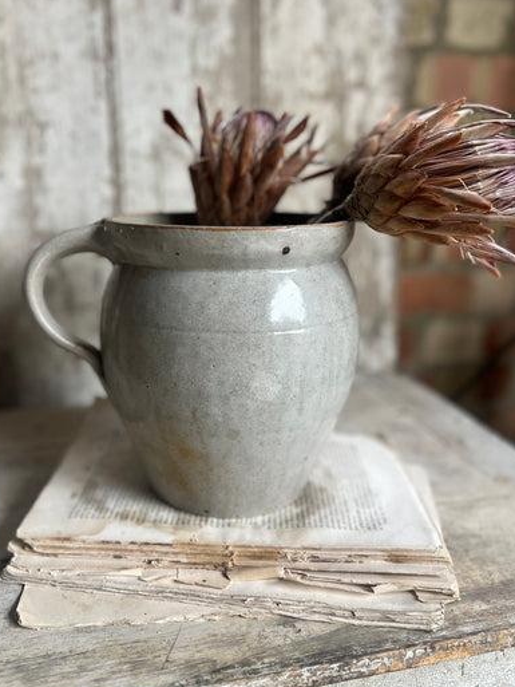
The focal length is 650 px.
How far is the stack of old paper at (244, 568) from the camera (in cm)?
45.2
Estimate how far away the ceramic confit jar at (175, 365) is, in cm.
46.8
